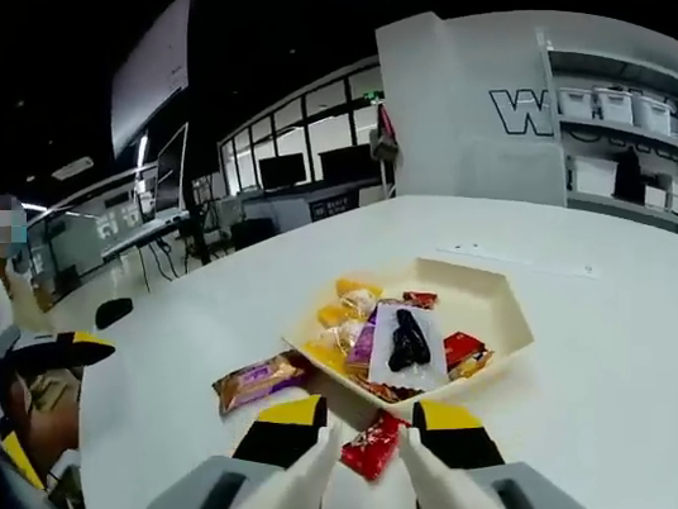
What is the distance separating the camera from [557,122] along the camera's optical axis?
1.192m

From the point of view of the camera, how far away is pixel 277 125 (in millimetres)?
4514

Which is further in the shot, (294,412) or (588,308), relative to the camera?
(588,308)

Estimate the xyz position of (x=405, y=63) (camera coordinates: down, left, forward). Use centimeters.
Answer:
(-198.9, -61.1, 217.8)

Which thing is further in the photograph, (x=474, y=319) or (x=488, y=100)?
(x=488, y=100)

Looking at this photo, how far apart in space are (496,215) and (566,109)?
158.0cm

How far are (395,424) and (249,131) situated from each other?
5934 millimetres

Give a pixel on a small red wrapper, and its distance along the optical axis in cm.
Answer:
(372, 445), 12.2 cm

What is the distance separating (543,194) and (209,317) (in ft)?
3.777

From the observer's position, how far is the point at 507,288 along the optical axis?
0.221 metres

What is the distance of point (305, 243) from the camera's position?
1.976 ft

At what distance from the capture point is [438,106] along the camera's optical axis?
218.0cm

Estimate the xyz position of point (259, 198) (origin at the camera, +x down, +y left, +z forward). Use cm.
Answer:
(-60.5, 84.3, 271.5)

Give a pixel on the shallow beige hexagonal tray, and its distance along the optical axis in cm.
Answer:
(502, 312), 21.4 cm

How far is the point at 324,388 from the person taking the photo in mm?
189

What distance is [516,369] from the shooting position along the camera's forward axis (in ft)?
0.528

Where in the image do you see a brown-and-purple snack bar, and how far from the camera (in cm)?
(258,380), 18.6 cm

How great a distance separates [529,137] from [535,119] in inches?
7.70

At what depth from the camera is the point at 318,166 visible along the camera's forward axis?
4.237 m

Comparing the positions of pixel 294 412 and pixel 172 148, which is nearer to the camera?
pixel 294 412

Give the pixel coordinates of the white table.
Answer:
[616, 380]
